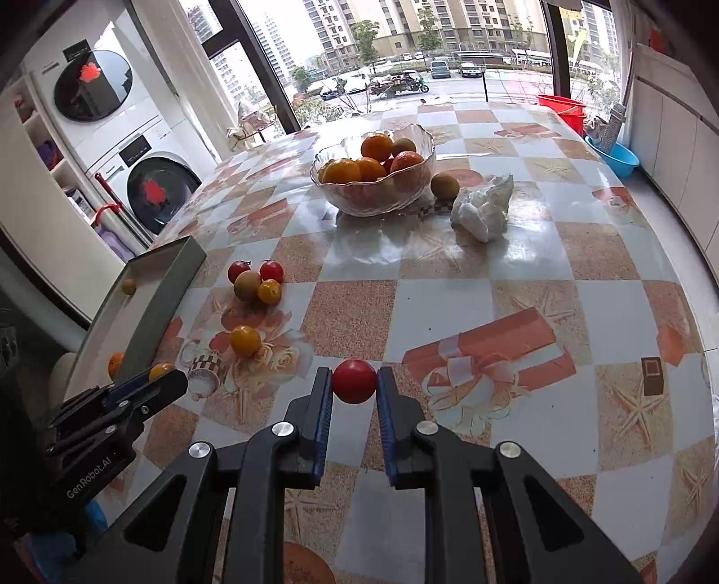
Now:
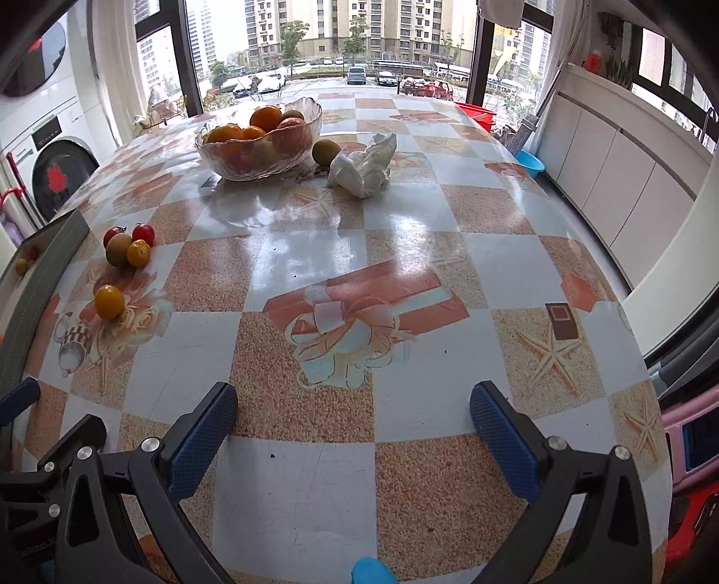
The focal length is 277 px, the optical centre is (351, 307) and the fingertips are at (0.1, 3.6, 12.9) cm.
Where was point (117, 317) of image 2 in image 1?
[254, 354]
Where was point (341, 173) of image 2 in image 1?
[465, 219]
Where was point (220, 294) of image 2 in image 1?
[360, 342]
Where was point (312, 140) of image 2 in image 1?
[430, 175]
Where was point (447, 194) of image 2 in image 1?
[561, 234]
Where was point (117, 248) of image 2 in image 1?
[245, 286]
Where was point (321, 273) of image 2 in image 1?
[452, 326]
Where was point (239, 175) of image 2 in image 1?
[362, 213]
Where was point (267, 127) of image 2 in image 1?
[381, 159]
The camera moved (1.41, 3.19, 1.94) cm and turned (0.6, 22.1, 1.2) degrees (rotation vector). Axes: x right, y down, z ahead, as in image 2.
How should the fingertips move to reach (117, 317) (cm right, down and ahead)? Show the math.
Same point in image 1: (254, 354)
Lens distortion: significant, but it mostly cancels in the depth
Corrected for the turn = (254, 354) rotated by (-0.6, -22.1, -1.2) degrees = (108, 373)
Shift in y = 373 - 317 = 56 px
Pixels from centre = 373 - 307 = 66 px
Depth = (focal length * move down - pixels from centre * move ahead) / shift = (277 * 3.19 - 66 * 1.94) / 56 = (883.63 - 128.04) / 56 = 755.59 / 56 = 13.5 cm
Right of the camera ~ -15.6 cm
Down from the camera ~ 0.7 cm
From the fingertips = (right, down, depth) - fingertips = (-15.6, 0.7, 13.5) - (0.1, 3.6, 12.9) = (-15.7, -2.9, 0.6) cm
Between the fingers? no
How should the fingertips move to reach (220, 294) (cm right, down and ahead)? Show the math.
Same point in image 1: (360, 342)
Lens distortion: small
Corrected for the turn = (360, 342) rotated by (-0.6, -22.1, -1.2) degrees = (250, 348)
Shift in y = 348 - 294 = 54 px
Pixels from centre = 348 - 307 = 41 px
Depth = (focal length * move down - pixels from centre * move ahead) / shift = (277 * 3.19 - 41 * 1.94) / 54 = (883.63 - 79.54) / 54 = 804.09 / 54 = 14.9 cm
Right of the camera ~ -7.7 cm
Down from the camera ~ -0.7 cm
From the fingertips = (right, down, depth) - fingertips = (-7.7, -0.7, 14.9) - (0.1, 3.6, 12.9) = (-7.8, -4.3, 2.0) cm
Between the fingers? no
